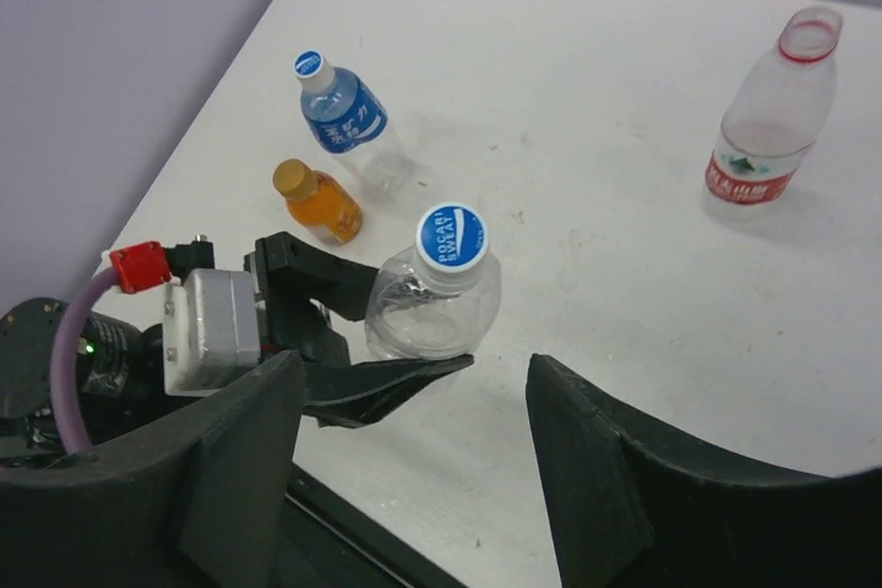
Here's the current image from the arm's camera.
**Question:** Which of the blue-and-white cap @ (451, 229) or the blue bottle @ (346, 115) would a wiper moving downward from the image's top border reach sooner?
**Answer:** the blue bottle

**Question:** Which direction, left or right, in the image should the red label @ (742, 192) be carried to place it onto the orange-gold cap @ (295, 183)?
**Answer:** left

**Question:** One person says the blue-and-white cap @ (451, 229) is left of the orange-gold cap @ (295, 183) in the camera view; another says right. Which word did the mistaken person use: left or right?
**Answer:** left

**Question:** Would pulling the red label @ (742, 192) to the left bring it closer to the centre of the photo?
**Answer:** yes

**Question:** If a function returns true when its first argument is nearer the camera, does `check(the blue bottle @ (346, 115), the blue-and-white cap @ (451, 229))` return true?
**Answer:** no

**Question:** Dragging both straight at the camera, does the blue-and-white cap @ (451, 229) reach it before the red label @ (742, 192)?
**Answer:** yes

